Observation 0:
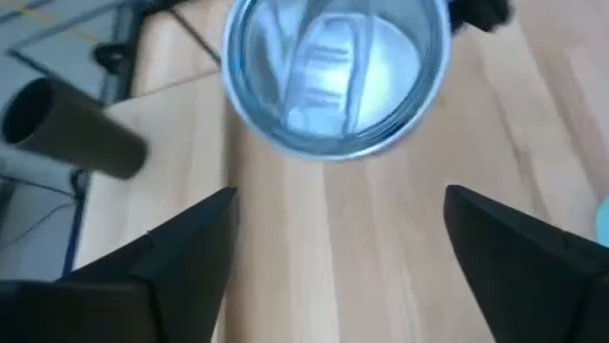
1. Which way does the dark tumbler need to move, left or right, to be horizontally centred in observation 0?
right
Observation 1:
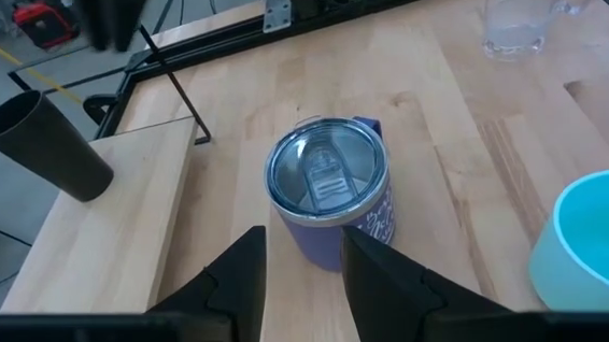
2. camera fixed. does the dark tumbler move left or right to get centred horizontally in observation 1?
right
